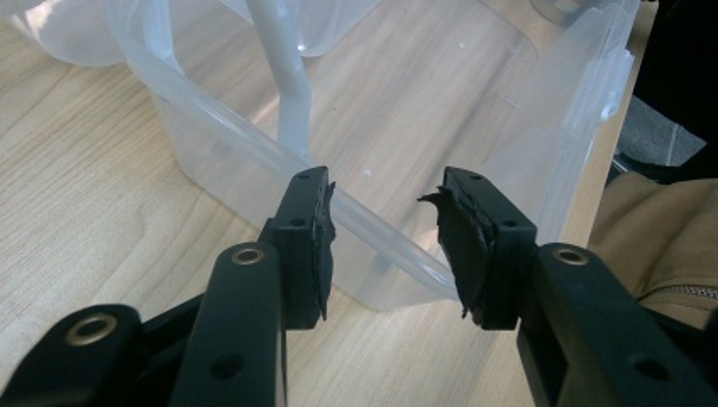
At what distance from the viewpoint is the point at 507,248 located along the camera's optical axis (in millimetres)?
79

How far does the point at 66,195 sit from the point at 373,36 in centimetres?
23.5

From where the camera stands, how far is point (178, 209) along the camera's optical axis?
0.206 metres

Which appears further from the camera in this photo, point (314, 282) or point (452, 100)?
point (452, 100)

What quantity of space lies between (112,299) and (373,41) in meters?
0.249

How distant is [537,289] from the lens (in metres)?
0.073

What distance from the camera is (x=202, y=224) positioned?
0.679 ft

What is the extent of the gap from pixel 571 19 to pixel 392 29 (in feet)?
0.679

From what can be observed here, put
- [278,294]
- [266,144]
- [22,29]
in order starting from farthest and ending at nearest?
[22,29], [266,144], [278,294]

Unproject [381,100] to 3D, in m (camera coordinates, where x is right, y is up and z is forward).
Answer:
(0.017, 0.077, 0.275)

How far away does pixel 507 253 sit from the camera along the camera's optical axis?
7.9cm

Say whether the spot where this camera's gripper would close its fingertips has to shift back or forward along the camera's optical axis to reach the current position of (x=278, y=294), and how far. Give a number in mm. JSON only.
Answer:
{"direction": "back", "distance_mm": 43}

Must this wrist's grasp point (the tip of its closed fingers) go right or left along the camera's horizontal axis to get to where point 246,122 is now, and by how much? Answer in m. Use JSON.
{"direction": "left", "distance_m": 0.041}

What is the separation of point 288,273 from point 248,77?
20.6 centimetres

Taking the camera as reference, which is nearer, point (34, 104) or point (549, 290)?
point (549, 290)

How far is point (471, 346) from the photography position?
0.226 meters

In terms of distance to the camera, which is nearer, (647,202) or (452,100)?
(452,100)

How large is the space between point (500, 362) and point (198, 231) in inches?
7.76

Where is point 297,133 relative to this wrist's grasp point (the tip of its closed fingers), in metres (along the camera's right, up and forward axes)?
(-0.026, 0.019, 0.017)

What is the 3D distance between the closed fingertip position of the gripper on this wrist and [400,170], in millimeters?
152

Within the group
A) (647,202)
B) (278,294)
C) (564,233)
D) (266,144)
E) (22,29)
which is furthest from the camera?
(647,202)

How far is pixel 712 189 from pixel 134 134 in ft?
1.500

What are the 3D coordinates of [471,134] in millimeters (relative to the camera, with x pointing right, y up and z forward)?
(88, 54, 288)

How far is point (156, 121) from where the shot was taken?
0.221 m

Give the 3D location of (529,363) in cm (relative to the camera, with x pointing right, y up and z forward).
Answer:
(3.5, -3.3, 7.5)

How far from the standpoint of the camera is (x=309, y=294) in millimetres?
82

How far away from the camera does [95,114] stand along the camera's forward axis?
21.2cm
